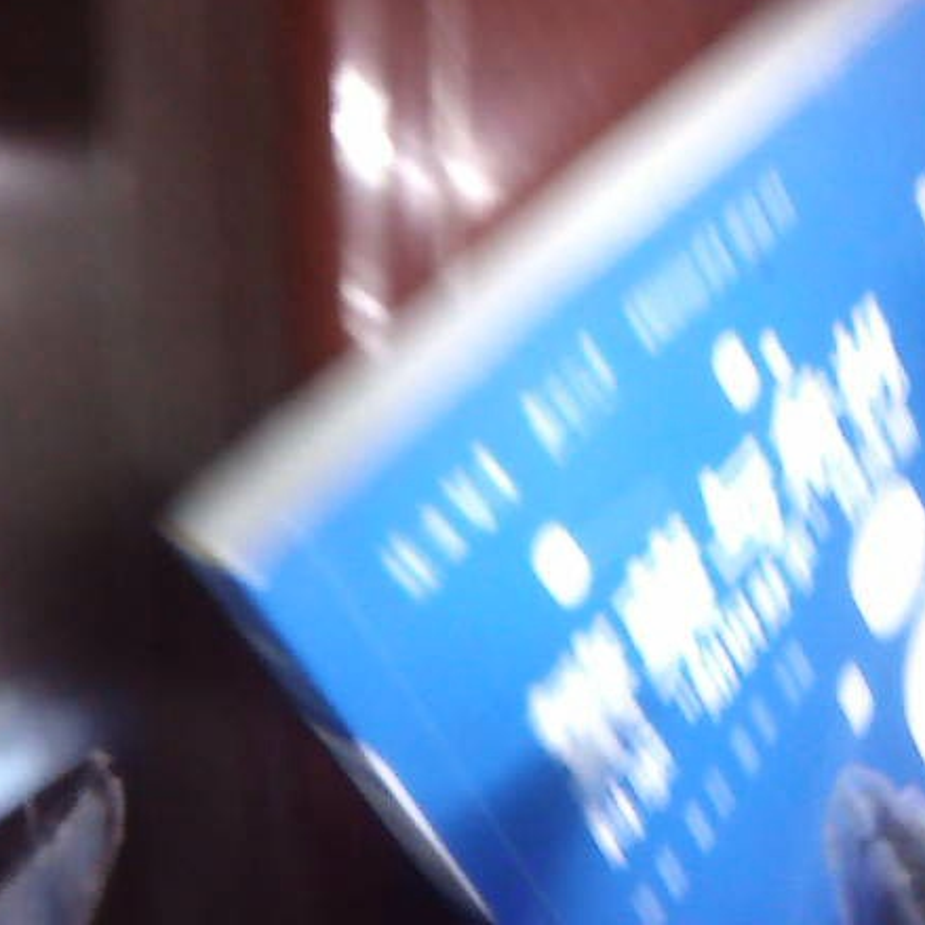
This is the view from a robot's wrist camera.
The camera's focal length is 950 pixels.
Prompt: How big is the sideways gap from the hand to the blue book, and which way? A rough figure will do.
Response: Right by 21 mm

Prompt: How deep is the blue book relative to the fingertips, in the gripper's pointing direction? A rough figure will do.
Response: Roughly 46 mm

